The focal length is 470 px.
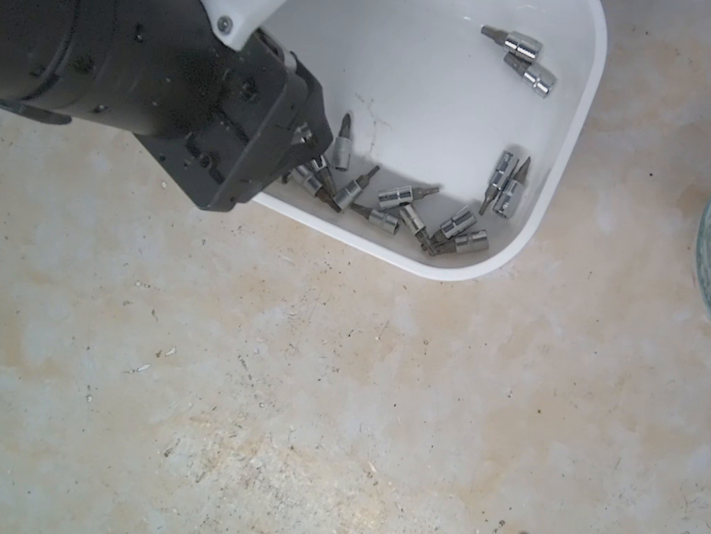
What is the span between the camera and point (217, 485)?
0.33 metres

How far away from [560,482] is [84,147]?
14.85 inches

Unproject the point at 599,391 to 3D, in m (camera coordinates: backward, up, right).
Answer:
(-0.264, -0.071, 0.150)

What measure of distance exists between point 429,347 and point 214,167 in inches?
6.34

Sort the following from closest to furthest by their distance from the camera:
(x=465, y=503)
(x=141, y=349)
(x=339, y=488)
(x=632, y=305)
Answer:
1. (x=632, y=305)
2. (x=465, y=503)
3. (x=339, y=488)
4. (x=141, y=349)

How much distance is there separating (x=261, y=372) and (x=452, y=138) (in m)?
0.19

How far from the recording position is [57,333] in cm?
36.8

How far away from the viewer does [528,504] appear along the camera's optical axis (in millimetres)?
273

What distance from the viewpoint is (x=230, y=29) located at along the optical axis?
0.20 metres

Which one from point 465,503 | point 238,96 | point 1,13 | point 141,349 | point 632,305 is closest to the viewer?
point 1,13

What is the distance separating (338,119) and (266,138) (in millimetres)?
125

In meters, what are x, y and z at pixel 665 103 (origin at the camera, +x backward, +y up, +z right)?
(-0.259, 0.093, 0.189)

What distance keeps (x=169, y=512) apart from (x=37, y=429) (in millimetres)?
109

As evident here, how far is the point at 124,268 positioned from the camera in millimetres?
356

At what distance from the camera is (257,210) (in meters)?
0.33

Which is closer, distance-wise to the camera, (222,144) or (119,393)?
(222,144)

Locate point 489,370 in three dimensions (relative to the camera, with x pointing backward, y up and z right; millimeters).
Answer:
(-283, -61, 85)

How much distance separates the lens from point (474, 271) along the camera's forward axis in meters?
0.23

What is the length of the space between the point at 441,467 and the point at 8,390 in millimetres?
303

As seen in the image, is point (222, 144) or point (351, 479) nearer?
point (222, 144)

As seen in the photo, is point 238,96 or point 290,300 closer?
point 238,96

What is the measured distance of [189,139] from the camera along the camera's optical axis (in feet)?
0.67

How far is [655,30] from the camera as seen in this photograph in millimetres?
262
